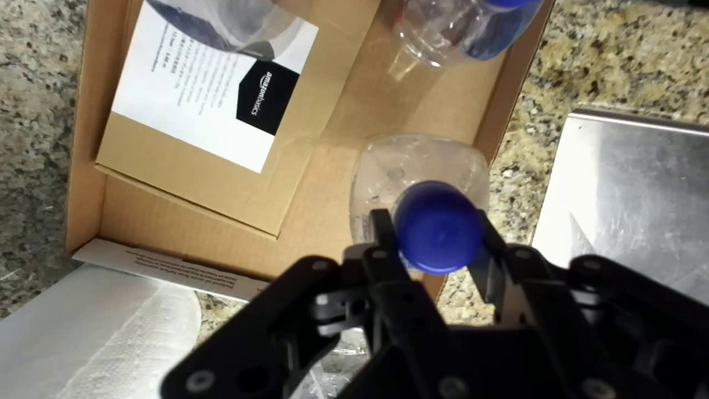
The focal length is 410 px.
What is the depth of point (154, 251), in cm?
39.8
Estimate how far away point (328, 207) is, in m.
0.387
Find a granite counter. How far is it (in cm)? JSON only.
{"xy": [38, 127], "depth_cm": 36.4}
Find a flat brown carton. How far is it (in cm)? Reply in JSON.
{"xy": [183, 183], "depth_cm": 35.8}
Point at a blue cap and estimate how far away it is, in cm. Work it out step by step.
Location: (443, 239)
Edges: (434, 181), (443, 274)
Span in the image = √((443 − 434)² + (274 − 181)²) = 93 px
Real span ≈ 3.6 cm
Distance = focal length × real span ÷ span in the image = 410 × 3.6 ÷ 93 = 15.9 cm
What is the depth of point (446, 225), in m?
0.148
